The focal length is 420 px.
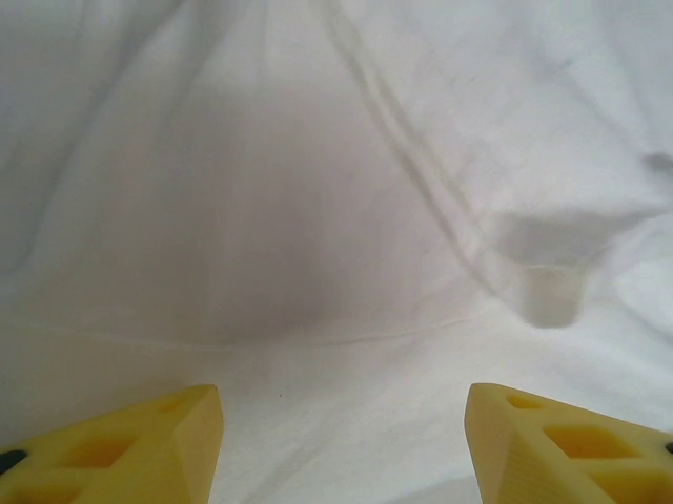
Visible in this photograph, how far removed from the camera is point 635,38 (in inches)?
7.07

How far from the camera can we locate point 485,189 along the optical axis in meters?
0.145

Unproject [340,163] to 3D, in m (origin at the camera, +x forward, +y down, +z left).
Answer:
(0.119, -0.025, -0.001)

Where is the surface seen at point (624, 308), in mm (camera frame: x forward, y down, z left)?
(187, 26, -131)

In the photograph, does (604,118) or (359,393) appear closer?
(359,393)

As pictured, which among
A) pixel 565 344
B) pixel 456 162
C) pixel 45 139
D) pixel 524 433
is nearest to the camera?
pixel 524 433

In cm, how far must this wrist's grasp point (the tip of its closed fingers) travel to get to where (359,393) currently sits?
3.4

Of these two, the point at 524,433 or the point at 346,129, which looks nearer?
the point at 524,433

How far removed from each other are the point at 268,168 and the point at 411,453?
102 millimetres

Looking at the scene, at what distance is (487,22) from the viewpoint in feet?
0.463

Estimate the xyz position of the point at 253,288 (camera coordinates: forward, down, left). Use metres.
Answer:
(0.110, 0.010, 0.022)

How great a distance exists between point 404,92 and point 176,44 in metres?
0.066

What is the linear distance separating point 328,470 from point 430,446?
3.8 cm

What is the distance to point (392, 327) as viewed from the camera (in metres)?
0.130

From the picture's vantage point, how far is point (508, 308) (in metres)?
0.153

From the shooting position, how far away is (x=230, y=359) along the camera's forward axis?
108 mm

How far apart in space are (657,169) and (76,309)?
0.238m

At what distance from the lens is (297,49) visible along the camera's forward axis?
112 mm

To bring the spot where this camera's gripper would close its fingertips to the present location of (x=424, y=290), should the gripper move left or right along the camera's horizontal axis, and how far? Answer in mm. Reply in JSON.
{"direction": "right", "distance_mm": 27}

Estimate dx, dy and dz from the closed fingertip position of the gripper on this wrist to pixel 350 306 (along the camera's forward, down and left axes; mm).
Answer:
(30, -19, -2)

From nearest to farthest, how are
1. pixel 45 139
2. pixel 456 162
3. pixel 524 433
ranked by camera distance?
pixel 524 433, pixel 45 139, pixel 456 162

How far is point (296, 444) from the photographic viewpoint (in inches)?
4.64

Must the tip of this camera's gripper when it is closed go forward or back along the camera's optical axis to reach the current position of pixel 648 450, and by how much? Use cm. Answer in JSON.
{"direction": "back", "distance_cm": 3.1}

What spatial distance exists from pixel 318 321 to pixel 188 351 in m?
0.036

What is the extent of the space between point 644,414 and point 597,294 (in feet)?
0.243

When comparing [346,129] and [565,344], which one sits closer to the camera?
[346,129]

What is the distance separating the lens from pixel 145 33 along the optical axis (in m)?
0.095
